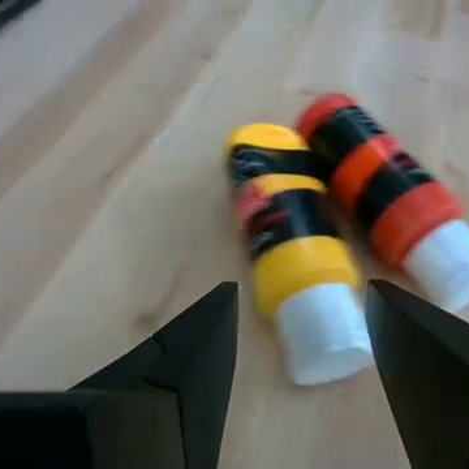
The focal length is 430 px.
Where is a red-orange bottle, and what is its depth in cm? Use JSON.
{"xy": [401, 203], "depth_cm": 15.3}
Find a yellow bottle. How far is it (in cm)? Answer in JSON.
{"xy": [306, 279], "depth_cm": 13.1}
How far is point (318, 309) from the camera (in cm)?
12.6
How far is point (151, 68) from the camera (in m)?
0.251
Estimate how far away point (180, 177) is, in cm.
19.6
